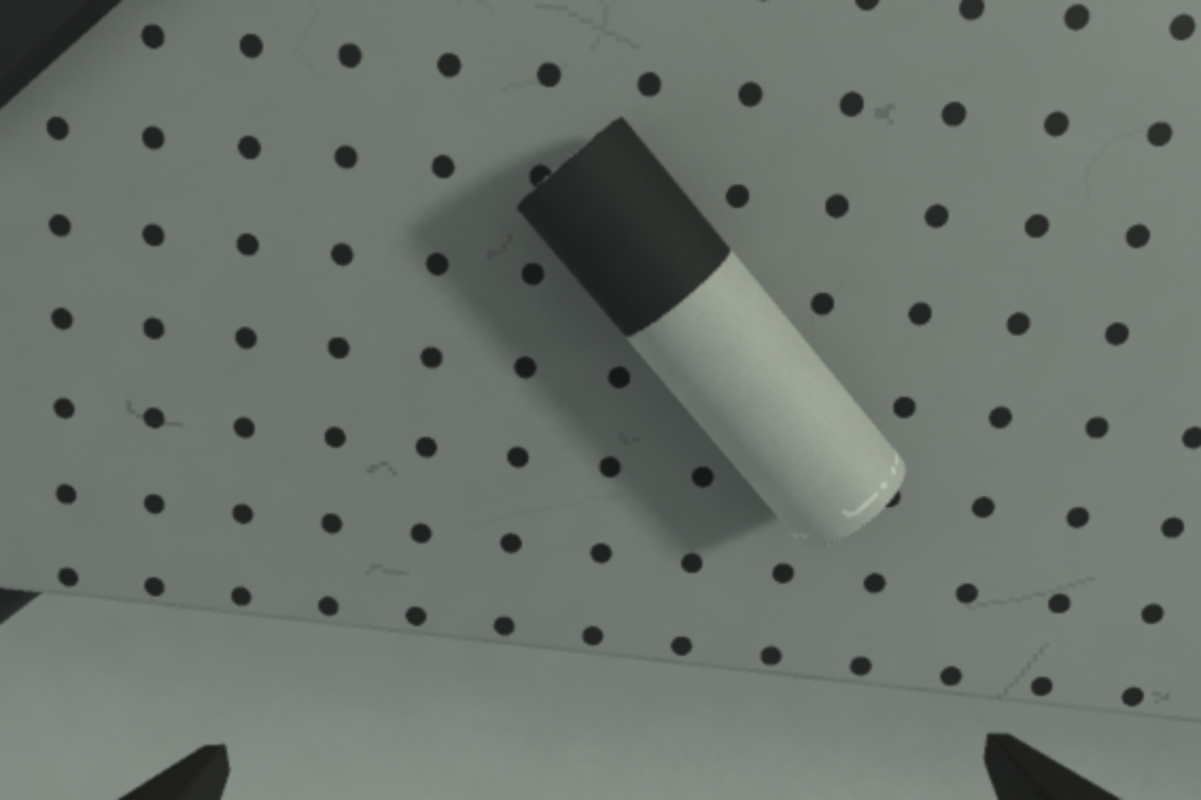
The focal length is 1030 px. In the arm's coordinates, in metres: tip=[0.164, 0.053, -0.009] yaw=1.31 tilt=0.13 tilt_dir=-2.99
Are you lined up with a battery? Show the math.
Battery: pixel (714, 336)
Spot straight below the gripper: (618, 591)
Offset right in the picture ≈ 0.014 m
Offset up in the picture ≈ 0.050 m
Picture right, in the arm's axes = (cos(yaw), sin(yaw)) = (cos(1.31), sin(1.31)) = (0.258, 0.966)
Picture up, in the arm's axes = (-sin(yaw), cos(yaw)) = (-0.966, 0.258)
Move = offset right · picture right + offset up · picture up = 0.014 · (0.258, 0.966) + 0.050 · (-0.966, 0.258) = (-0.045, 0.026) m
New position = tip + move = (0.164, 0.053) + (-0.045, 0.026) = (0.119, 0.079) m
Distance to move = √((-0.045)² + 0.026²) = 0.052 m
Lined up (within 0.02 m)? 0.052 ≥ 0.02, so no
